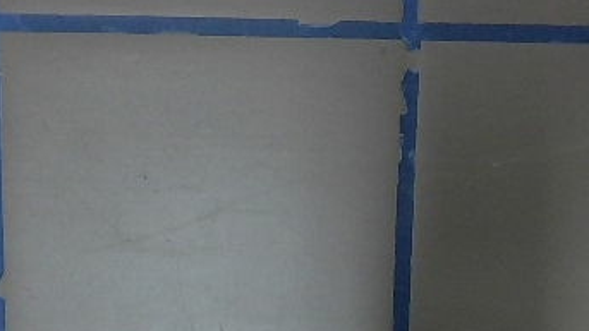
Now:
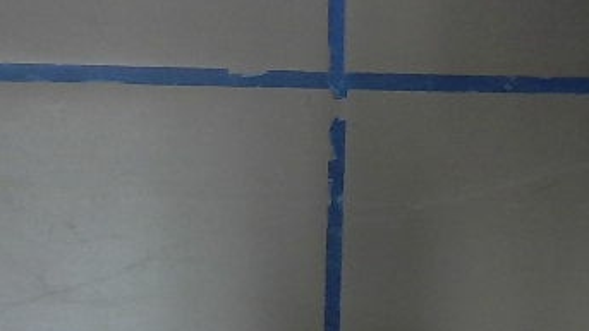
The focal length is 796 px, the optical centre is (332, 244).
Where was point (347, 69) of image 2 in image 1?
[421, 19]
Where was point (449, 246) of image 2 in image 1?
[528, 205]
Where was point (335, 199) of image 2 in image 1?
[407, 155]
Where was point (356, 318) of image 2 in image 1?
[427, 277]
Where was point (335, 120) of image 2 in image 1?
[408, 73]
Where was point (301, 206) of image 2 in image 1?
[372, 160]
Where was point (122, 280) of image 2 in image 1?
[193, 231]
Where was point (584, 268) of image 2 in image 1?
out of view
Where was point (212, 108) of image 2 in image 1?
[283, 59]
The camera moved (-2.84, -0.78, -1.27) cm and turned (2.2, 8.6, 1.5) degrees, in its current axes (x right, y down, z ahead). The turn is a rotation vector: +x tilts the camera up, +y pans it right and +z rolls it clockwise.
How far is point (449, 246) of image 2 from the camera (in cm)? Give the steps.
Same point in image 1: (528, 205)
Lens distortion: small
Corrected for the turn = (528, 205) rotated by (-2.2, -8.6, -1.5) degrees = (404, 233)
Disparity in x = 404 - 449 = -45 px
Pixels from centre = 404 - 332 = 72 px
Depth = (focal length × move right - pixels from centre × move ahead) / disparity = (796 × (-2.84) - 72 × (-1.27)) / (-45) = (-2260.64 - (-91.44)) / (-45) = -2169.2 / (-45) = 48.2 cm
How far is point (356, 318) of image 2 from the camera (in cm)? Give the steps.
Same point in image 1: (427, 277)
Lens distortion: small
Corrected for the turn = (427, 277) rotated by (-2.2, -8.6, -1.5) degrees = (308, 306)
Disparity in x = 308 - 356 = -48 px
Pixels from centre = 308 - 332 = -24 px
Depth = (focal length × move right - pixels from centre × move ahead) / disparity = (796 × (-2.84) - (-24) × (-1.27)) / (-48) = (-2260.64 - 30.48) / (-48) = -2291.12 / (-48) = 47.7 cm
